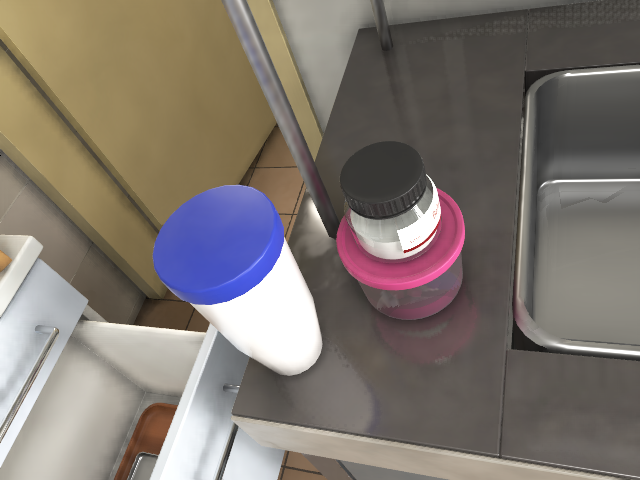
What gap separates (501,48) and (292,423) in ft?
1.601

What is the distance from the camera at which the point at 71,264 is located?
4.737 feet

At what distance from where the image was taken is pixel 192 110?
1636 mm

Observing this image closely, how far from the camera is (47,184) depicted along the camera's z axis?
4.287 ft

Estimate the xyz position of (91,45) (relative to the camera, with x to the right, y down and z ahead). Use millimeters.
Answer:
(-527, -449, 1306)

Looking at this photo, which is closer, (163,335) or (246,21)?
(246,21)

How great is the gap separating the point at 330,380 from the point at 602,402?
20.6 cm

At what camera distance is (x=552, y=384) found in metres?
0.422

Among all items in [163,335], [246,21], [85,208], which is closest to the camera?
[246,21]

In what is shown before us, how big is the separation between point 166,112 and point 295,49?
31.93 inches

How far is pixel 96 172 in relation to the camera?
1429 mm

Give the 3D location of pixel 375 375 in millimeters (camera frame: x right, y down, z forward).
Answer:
(46, 112, 466)

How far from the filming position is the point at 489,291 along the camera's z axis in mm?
482

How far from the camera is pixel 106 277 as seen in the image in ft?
5.120

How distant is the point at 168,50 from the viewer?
1517 millimetres

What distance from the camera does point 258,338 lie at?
412 millimetres

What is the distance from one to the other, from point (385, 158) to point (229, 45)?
1459 millimetres

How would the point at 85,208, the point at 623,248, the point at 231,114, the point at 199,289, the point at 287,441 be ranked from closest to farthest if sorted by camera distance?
1. the point at 199,289
2. the point at 287,441
3. the point at 623,248
4. the point at 85,208
5. the point at 231,114

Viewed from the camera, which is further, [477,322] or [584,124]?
[584,124]

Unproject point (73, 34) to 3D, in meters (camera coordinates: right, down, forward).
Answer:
(-0.549, -0.458, 1.261)

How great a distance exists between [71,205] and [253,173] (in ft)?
2.244

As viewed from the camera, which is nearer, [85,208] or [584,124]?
[584,124]

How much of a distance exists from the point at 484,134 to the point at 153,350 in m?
0.528
